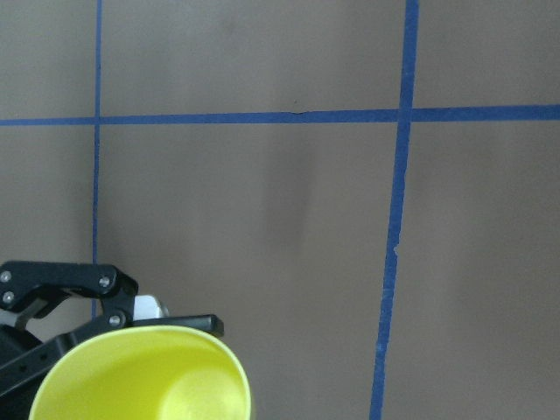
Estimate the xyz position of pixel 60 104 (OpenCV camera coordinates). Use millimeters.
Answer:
(-308, -146, 566)

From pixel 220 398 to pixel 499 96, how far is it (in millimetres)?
255

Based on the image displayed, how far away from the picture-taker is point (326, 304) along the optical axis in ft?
1.155

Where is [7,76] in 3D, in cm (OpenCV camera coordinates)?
(-44.1, -21.3, 64.9)

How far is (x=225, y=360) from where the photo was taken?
185 mm

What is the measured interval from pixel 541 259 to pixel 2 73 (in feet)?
2.567

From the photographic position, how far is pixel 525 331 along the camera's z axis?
0.271 meters

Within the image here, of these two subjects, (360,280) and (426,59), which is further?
(360,280)

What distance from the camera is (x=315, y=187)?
352 millimetres

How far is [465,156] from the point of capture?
285 mm

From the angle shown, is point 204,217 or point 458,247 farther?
point 204,217

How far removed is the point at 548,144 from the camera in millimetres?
258

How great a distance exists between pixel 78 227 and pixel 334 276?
391 millimetres

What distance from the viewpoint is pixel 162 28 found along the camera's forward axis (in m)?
0.446

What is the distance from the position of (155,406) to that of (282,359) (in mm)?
200

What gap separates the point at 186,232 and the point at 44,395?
0.940 feet

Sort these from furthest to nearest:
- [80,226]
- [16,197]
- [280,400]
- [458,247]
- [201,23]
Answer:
1. [16,197]
2. [80,226]
3. [201,23]
4. [280,400]
5. [458,247]

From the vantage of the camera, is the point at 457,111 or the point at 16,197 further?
the point at 16,197

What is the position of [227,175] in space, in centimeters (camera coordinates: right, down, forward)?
(-5.3, -3.3, 40.6)

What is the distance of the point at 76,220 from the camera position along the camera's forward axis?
1.839 feet

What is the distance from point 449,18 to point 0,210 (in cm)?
73.3

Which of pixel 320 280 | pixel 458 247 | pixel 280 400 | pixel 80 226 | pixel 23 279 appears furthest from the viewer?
pixel 80 226

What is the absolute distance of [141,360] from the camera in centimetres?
18.4
